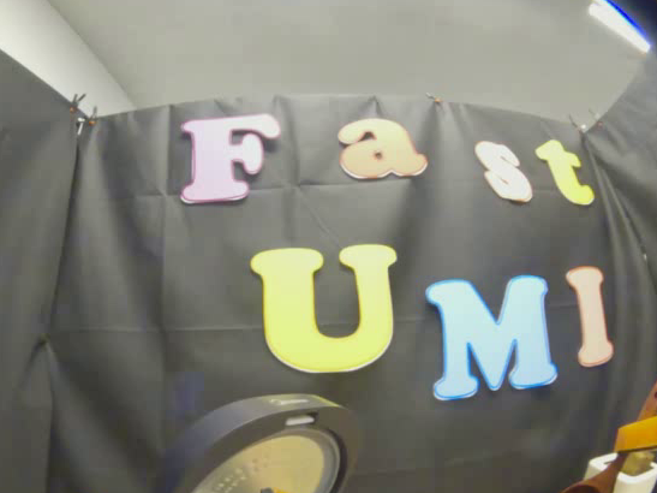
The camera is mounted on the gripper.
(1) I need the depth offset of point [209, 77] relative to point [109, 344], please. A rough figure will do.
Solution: Point [209, 77] is farther by 230 cm.
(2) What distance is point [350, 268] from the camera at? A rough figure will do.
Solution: It's about 96 cm away.
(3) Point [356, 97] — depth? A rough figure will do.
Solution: Around 133 cm.
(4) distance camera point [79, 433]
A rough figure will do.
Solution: Point [79, 433] sits about 66 cm away.
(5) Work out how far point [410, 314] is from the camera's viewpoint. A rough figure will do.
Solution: Looks like 93 cm.
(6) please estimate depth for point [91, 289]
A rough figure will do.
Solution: 85 cm or so.
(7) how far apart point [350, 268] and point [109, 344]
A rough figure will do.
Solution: Best guess: 64 cm.
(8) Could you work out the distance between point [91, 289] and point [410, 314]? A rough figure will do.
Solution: About 82 cm, straight-line.
